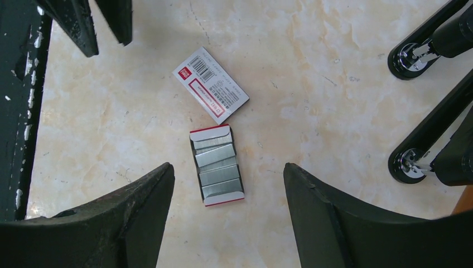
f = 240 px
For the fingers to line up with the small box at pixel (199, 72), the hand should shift 3 centimeters left.
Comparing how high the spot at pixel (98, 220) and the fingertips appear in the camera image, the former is lower.
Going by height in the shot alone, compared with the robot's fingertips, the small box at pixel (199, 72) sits higher.
